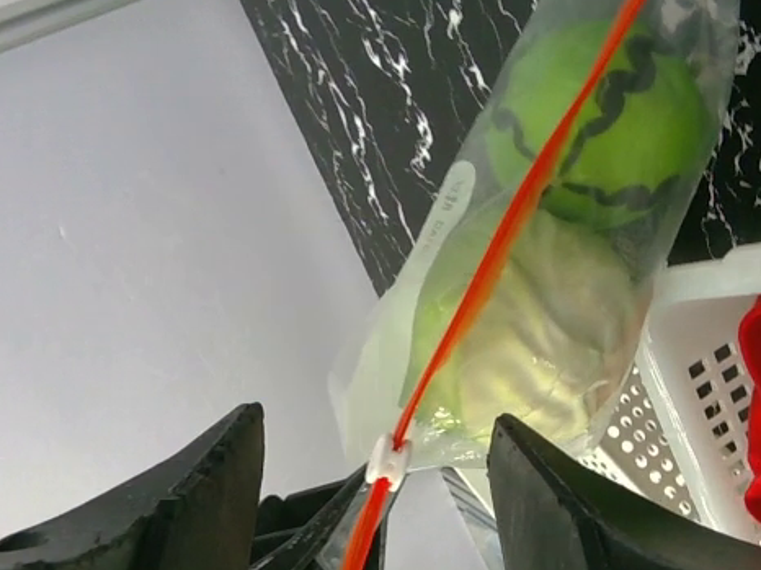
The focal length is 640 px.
If the gripper were to line up with the bright green toy ball @ column 636, row 151, would it shift left or right?
(A) left
(B) right
(B)
Tell me the distance from the viewpoint to the bright green toy ball @ column 636, row 151.
(A) 0.22 m
(B) 0.37 m
(A)
